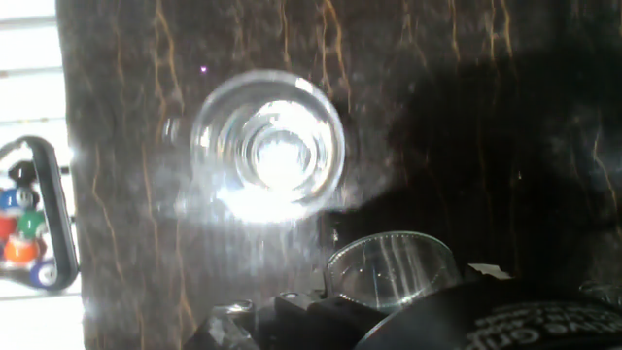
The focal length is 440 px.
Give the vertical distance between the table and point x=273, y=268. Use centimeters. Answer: Measured up from the table, point x=273, y=268 is at 0.0cm.
